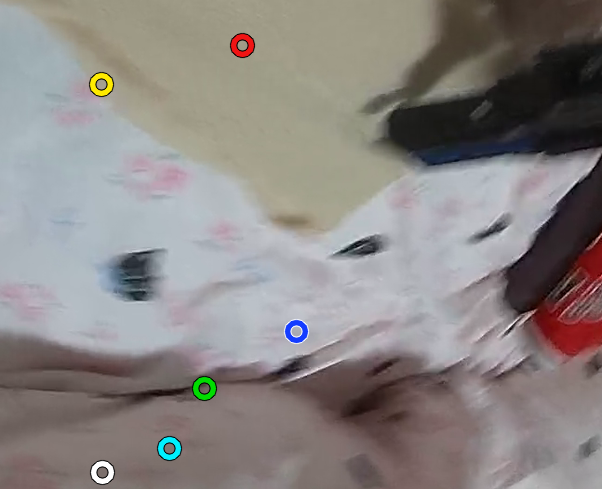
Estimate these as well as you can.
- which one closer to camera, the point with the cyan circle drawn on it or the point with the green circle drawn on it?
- The point with the cyan circle drawn on it
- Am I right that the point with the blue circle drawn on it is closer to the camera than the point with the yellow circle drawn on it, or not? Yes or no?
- No
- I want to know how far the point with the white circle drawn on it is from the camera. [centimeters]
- 24.3 cm
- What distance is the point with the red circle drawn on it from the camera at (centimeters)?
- 17.6 cm
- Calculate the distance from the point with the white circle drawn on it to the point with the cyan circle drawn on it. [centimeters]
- 4.4 cm
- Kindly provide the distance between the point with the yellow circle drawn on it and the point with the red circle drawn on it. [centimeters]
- 4.7 cm
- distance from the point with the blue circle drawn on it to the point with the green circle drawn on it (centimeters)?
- 7.5 cm
